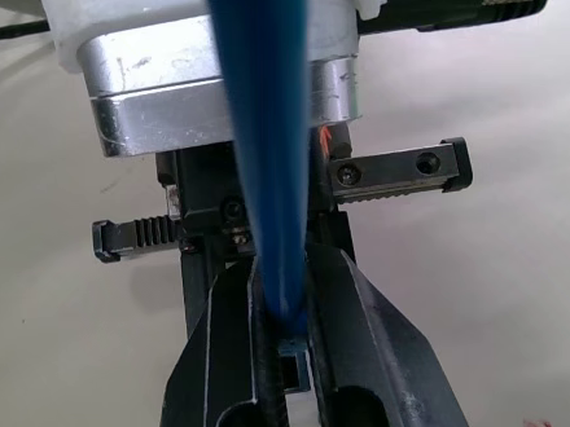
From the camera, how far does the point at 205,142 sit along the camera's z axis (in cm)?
8.2

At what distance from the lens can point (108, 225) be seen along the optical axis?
151mm

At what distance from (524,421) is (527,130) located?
0.339 feet

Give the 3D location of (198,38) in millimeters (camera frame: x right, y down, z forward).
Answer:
(-13, -27, 80)

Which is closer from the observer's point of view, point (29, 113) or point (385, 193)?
point (385, 193)

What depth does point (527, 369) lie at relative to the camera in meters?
0.157

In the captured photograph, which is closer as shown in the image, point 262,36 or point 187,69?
point 262,36

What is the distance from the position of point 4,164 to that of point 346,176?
0.471ft

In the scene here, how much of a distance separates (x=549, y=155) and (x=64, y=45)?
169 millimetres

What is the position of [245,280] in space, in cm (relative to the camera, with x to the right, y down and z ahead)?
(-0.7, 1.2, 8.8)

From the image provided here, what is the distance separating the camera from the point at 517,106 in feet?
0.658

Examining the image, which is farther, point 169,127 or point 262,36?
point 169,127

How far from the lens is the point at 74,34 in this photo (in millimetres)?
86

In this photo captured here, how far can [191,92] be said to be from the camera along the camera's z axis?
81mm

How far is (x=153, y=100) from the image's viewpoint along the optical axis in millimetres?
82

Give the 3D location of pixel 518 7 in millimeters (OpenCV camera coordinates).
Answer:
(47, -42, 111)

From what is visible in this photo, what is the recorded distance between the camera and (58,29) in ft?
0.285

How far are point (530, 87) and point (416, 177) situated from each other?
0.332 feet

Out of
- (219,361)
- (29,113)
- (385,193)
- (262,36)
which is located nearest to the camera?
(262,36)

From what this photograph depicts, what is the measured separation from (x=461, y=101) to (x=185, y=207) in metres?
0.126

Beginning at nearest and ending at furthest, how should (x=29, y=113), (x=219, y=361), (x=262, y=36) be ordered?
1. (x=262, y=36)
2. (x=219, y=361)
3. (x=29, y=113)

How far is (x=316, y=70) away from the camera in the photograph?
0.299ft

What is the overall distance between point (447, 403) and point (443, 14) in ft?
0.259
